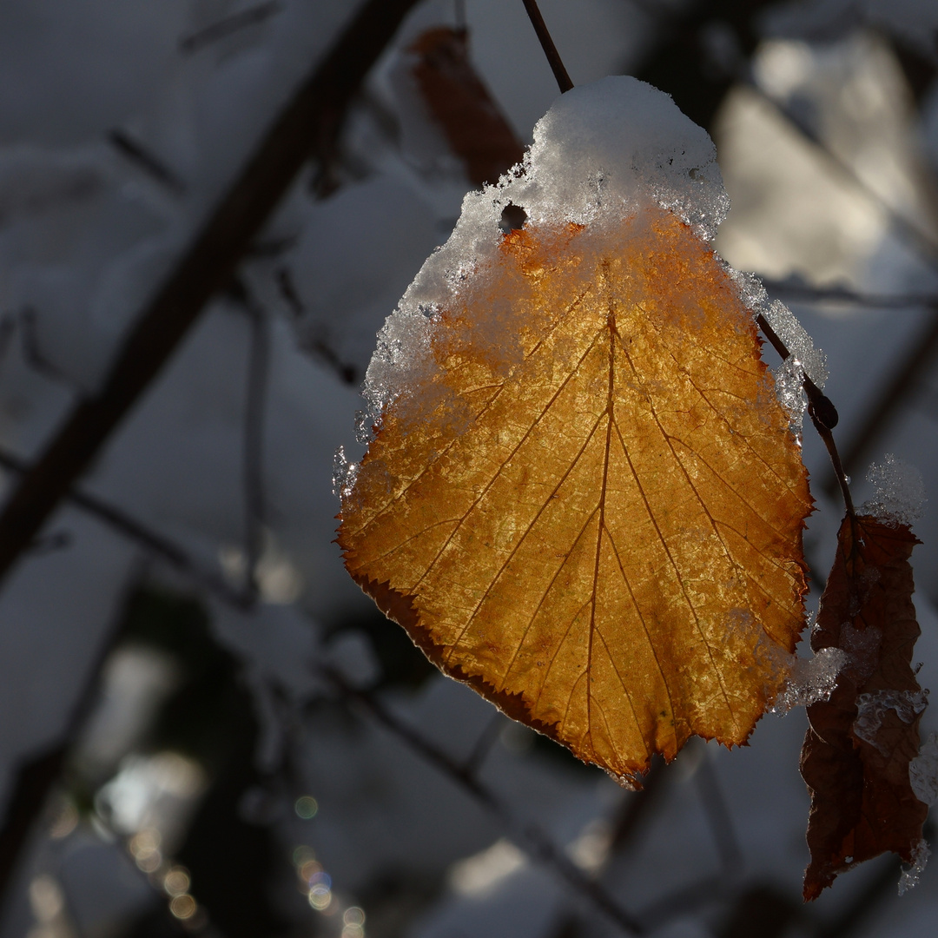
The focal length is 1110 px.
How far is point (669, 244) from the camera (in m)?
0.142
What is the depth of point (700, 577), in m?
0.148
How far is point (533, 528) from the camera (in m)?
0.148
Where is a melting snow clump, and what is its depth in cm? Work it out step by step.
Position in the image: (559, 188)
Edges: (364, 386), (679, 113)
Size in the image = √((679 - 364)² + (386 - 113)²) = 417 px
Physical size ≈ 5.3 cm
Depth = focal length · physical size / size in the image = 1110 · 5.3 / 417 = 14.1 cm
